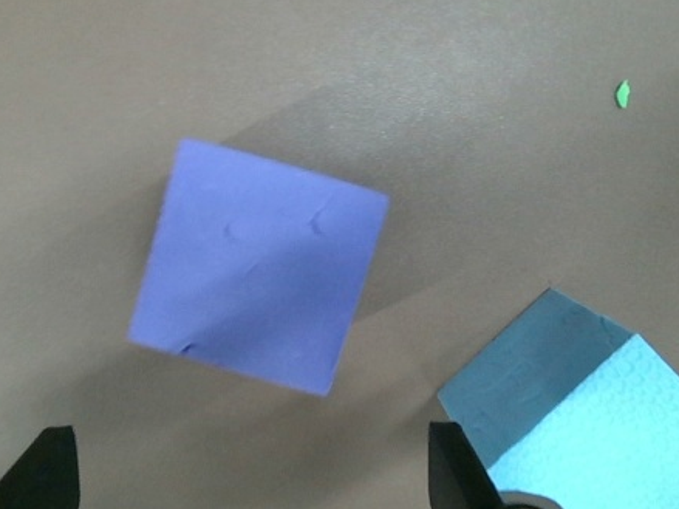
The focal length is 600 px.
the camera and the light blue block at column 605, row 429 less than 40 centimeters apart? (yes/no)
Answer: Yes
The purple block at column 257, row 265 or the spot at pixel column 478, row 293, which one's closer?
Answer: The purple block at column 257, row 265
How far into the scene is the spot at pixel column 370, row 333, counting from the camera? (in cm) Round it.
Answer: 22 centimeters
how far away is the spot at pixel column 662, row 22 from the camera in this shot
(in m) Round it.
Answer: 0.21 meters
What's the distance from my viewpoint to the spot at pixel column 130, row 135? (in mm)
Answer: 209 millimeters
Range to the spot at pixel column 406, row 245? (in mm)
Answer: 220 millimeters
